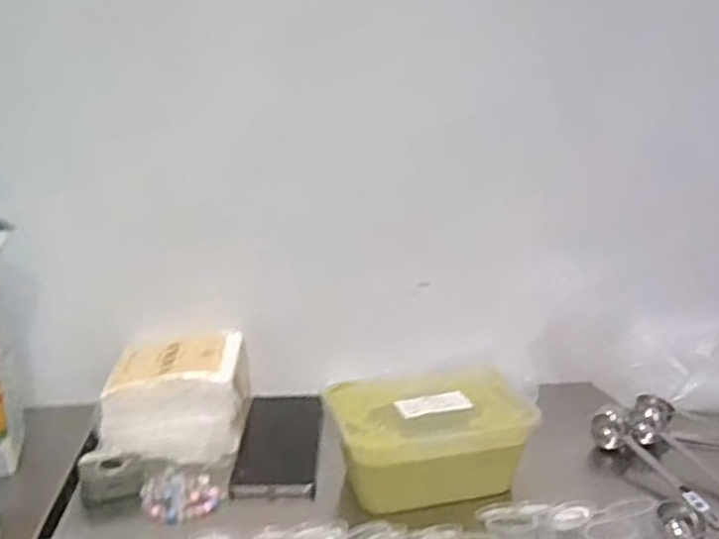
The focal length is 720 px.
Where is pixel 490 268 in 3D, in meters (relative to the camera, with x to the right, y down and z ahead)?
(0.148, -0.002, 0.809)

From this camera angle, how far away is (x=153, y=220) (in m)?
0.819

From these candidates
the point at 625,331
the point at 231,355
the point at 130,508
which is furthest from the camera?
the point at 625,331

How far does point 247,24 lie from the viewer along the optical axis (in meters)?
0.763

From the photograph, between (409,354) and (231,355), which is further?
(409,354)

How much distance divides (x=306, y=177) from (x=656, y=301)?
1.371ft

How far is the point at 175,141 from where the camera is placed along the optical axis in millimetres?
800

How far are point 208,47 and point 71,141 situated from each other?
17.8 centimetres

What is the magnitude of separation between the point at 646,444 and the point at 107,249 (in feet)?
1.990

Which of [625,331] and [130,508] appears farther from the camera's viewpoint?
[625,331]

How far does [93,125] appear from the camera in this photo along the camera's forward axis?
2.586 feet

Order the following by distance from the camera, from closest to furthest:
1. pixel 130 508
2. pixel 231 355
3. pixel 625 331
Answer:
pixel 130 508 → pixel 231 355 → pixel 625 331

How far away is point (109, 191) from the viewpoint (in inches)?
31.84

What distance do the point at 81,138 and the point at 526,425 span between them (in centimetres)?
54.9

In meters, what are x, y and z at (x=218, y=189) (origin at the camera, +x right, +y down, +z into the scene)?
(-0.156, -0.089, 0.812)

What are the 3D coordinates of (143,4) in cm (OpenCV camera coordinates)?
(-22.0, -27.0, 75.0)

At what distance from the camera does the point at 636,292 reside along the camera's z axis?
79.0 cm

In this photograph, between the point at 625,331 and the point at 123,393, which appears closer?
the point at 123,393

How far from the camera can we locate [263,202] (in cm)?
80.9

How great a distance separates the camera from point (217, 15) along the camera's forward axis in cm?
75.9

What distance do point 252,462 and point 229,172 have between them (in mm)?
316

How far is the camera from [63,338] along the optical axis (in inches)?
32.31

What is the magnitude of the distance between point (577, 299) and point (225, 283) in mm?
398
